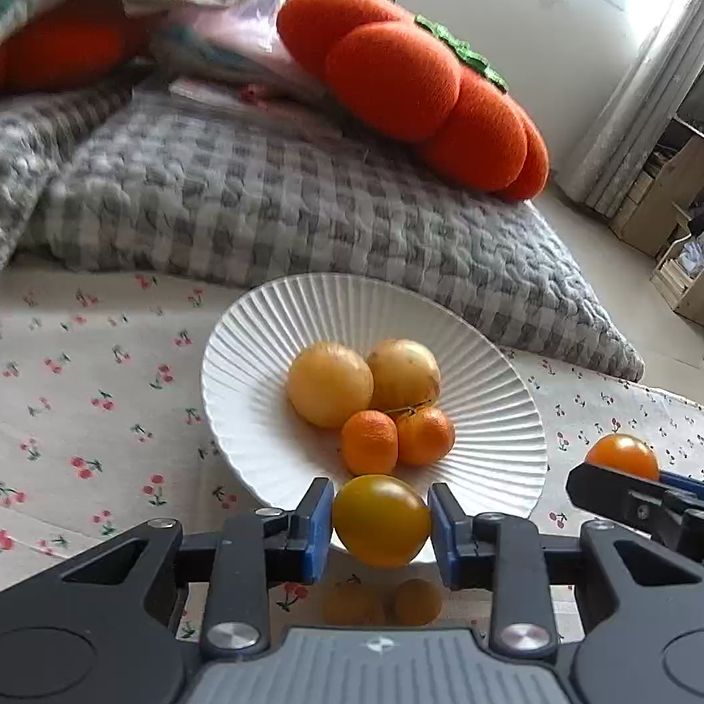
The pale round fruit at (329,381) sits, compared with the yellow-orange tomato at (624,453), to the left in the photo.
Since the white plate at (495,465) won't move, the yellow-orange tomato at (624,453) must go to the left in the image to meet it.
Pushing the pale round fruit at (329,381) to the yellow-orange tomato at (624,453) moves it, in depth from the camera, closer
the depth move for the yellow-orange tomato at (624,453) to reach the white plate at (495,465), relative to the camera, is farther
